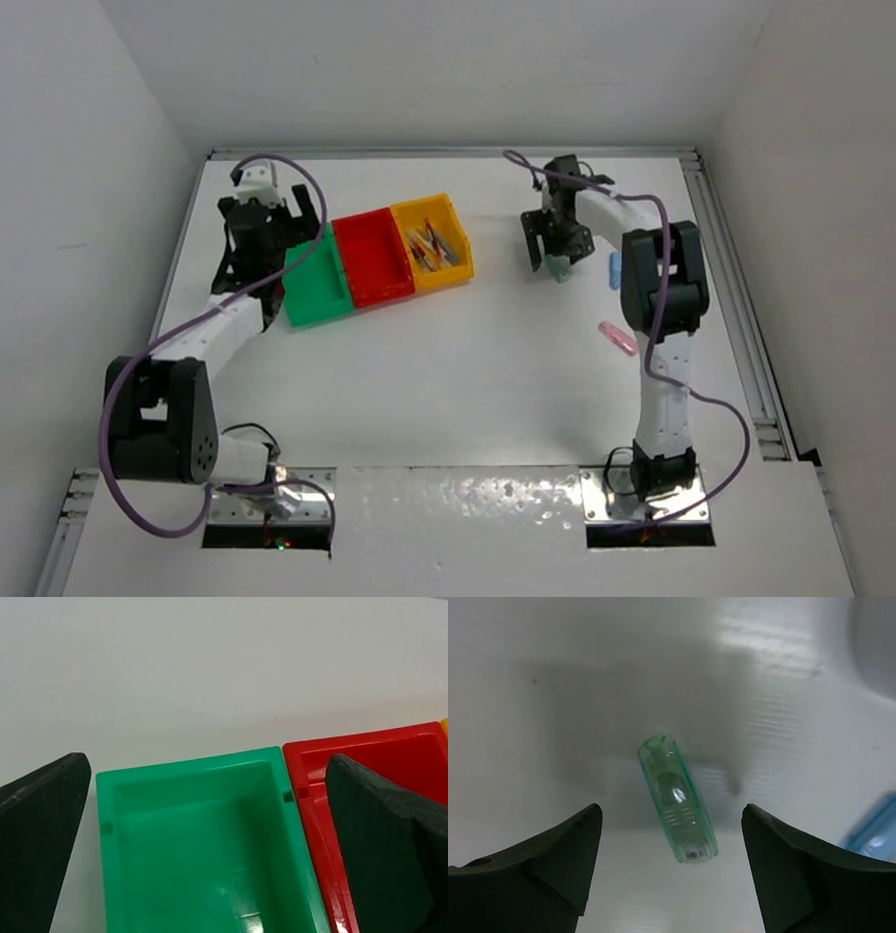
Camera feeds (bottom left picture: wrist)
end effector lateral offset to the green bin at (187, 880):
0.02 metres left
